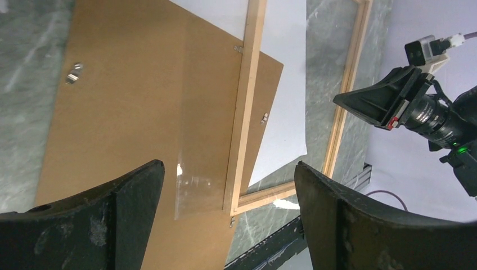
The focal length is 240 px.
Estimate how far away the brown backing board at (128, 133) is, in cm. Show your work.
Real size ≈ 22.7 cm
Opposite edges: (50, 130), (230, 137)
Apparent size = √((230 − 50)² + (137 − 130)²) = 180 px
Distance = focal length × real size ÷ apparent size = 240 × 22.7 ÷ 180 = 30.3 cm
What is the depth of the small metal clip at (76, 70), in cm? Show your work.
Real size ≈ 2.3 cm
Opposite edges: (68, 83), (81, 64)
Apparent size = √((81 − 68)² + (83 − 64)²) = 23 px
Distance = focal length × real size ÷ apparent size = 240 × 2.3 ÷ 23 = 24.0 cm
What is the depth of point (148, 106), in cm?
29.2
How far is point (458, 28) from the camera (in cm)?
58.9
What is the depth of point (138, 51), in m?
0.269
